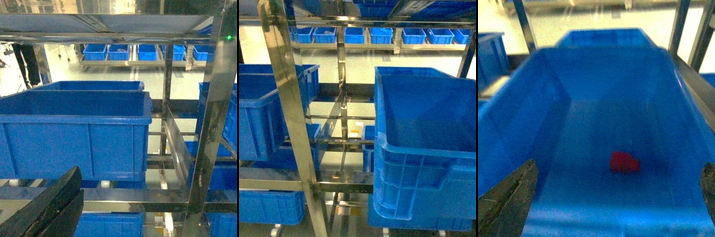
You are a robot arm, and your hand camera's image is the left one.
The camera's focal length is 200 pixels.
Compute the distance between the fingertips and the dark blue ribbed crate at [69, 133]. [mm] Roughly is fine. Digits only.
396
